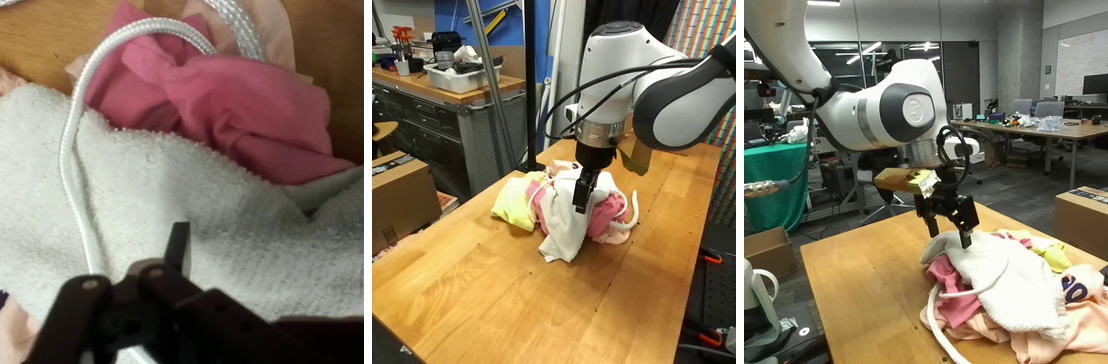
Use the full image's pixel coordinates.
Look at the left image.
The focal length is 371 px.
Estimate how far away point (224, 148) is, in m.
0.176
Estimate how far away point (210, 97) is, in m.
0.169
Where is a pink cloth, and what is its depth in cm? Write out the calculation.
Location: (240, 112)
Edge pixels: (102, 63), (330, 143)
Apparent size = √((330 - 102)² + (143 - 63)²) = 242 px
True size ≈ 11.6 cm
Distance = focal length · true size / apparent size = 371 · 11.6 / 242 = 17.8 cm
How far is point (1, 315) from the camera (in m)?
0.255
